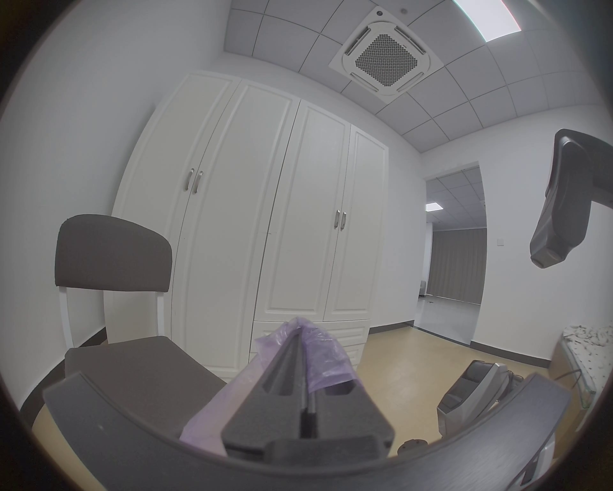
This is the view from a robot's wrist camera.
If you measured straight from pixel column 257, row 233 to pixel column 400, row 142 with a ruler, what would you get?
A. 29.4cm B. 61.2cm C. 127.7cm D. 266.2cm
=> D. 266.2cm
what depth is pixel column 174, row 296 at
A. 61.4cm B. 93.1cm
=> A. 61.4cm
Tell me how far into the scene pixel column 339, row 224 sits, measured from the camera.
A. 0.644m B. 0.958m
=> B. 0.958m
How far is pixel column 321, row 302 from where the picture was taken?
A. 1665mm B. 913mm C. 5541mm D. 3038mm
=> B. 913mm
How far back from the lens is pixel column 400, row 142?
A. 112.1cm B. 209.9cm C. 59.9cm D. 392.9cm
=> B. 209.9cm
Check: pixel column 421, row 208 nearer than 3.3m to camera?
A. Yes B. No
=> A. Yes
